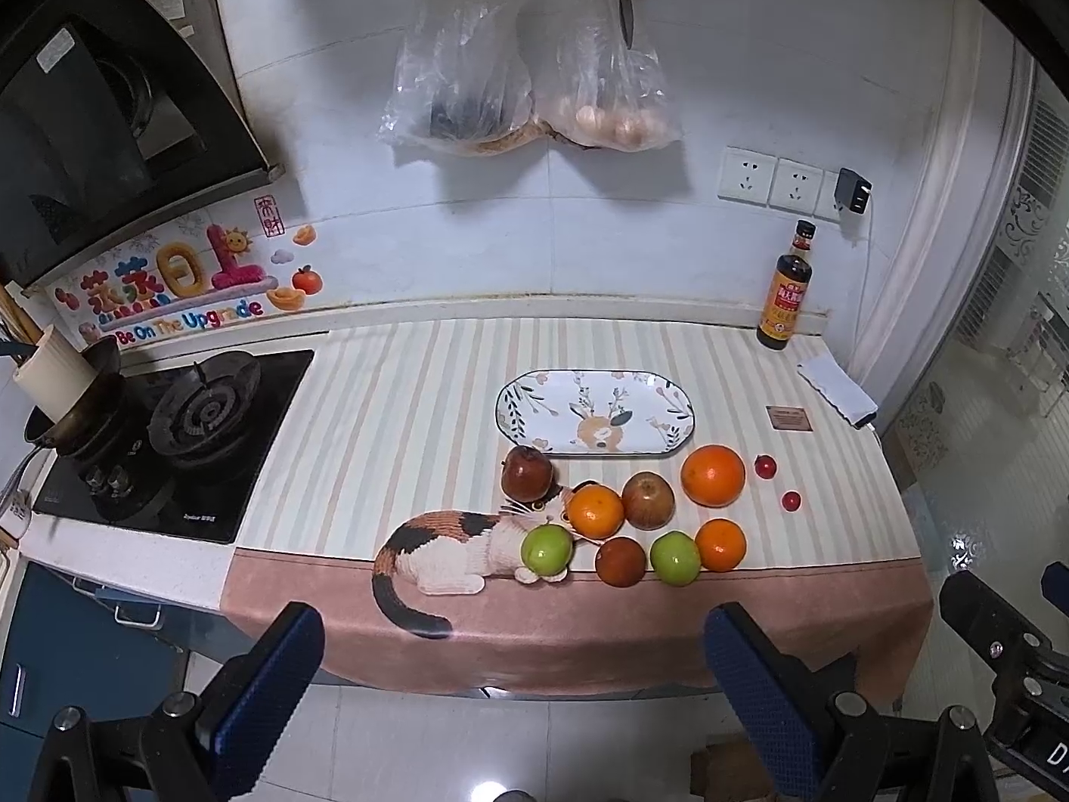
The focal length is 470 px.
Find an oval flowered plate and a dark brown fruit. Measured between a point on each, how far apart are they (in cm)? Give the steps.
Oval flowered plate: at (556, 411), depth ≈ 66.1 cm
Dark brown fruit: at (649, 500), depth ≈ 51.2 cm
Difference in the image plane ≈ 15.0 cm
Depth difference = 66.1 − 51.2 = 14.9 cm
Straight-line distance = √(difference in the image plane² + depth difference²) = √(15.0² + 14.9²) = 21.1 cm
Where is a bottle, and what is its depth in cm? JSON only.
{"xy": [791, 278], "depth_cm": 61.5}
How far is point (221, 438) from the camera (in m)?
0.673
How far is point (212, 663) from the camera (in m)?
1.194
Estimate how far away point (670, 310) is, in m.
0.769
